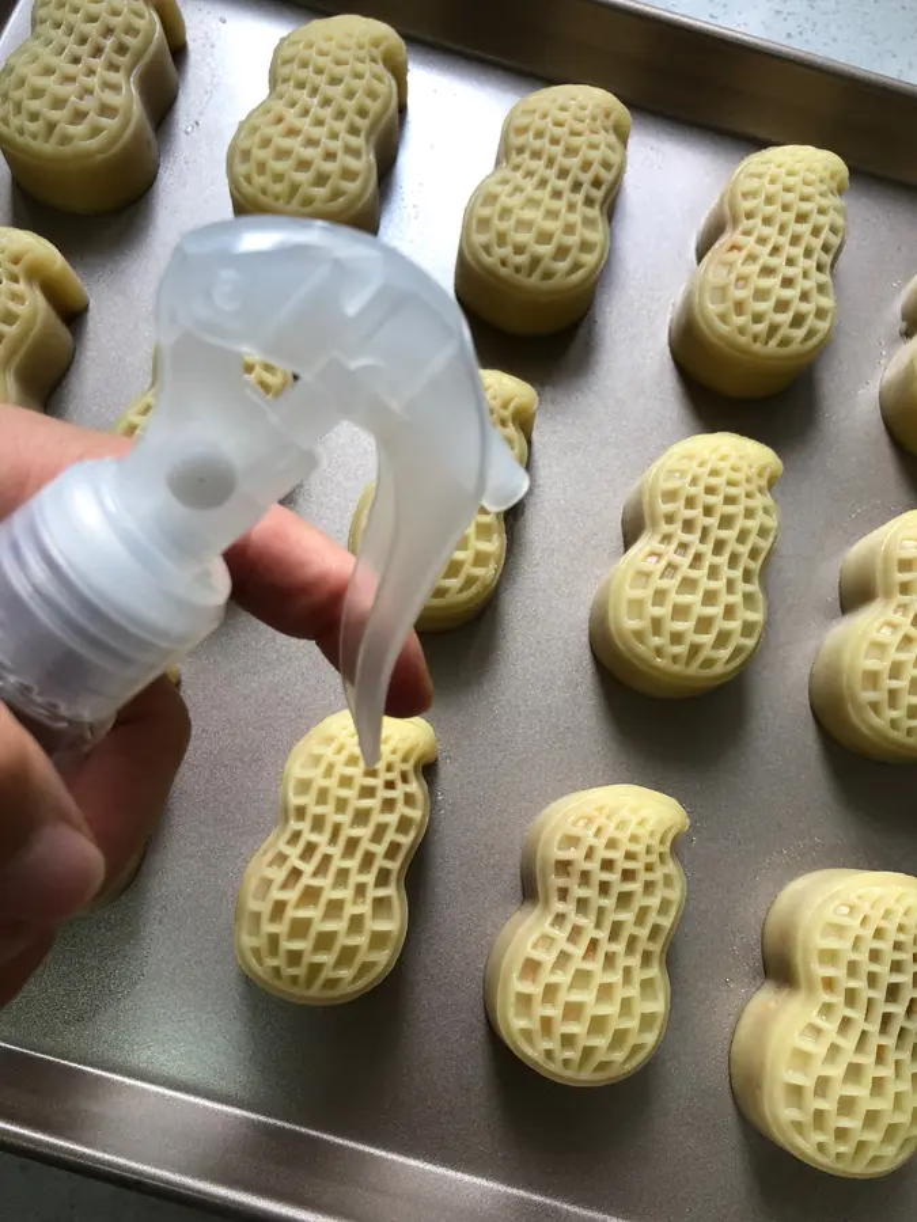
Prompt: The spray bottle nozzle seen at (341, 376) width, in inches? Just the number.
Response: 1.9

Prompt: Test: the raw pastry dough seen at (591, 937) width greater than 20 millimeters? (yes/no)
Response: Yes.

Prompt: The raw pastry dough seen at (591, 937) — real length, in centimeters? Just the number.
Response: 5.8

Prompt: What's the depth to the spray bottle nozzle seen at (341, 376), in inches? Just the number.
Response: 7.9

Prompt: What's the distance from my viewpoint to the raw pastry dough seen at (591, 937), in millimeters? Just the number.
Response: 303

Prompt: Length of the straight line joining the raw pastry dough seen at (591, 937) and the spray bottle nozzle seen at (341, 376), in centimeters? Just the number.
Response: 14.3

